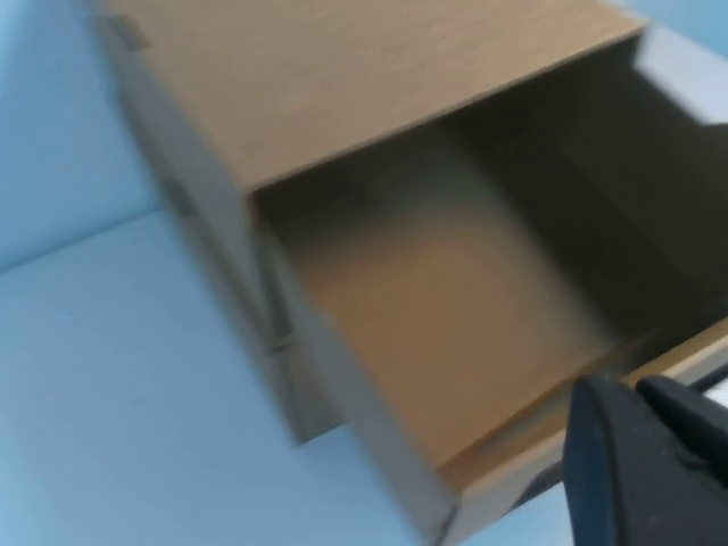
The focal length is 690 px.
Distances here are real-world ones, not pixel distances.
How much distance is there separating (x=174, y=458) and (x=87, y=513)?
7.4cm

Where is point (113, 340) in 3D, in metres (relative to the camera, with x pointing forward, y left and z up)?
(0.639, 0.224, -0.054)

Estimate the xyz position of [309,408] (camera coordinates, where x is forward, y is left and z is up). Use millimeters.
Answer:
(513, 35, -95)

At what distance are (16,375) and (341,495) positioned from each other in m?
0.317

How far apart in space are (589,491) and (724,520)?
0.030 meters

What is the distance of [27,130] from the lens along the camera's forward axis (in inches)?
23.36

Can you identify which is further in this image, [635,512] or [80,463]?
[80,463]

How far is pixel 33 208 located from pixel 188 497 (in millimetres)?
315

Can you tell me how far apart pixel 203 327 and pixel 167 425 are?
0.103 metres

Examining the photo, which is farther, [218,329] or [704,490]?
[218,329]

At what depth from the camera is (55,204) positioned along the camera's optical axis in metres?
0.660

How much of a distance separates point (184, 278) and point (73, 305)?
0.107 m

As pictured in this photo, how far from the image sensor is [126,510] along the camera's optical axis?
0.531 m

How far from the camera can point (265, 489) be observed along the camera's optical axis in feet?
1.752

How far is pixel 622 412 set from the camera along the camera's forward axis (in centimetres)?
9.9

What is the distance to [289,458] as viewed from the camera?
0.549 m

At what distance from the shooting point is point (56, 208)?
26.15 inches

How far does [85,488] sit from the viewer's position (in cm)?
54.4

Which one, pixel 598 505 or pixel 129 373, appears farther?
pixel 129 373

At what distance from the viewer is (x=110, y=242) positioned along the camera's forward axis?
2.370 feet

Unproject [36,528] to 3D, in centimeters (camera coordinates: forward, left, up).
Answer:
(52.6, 24.2, -18.7)
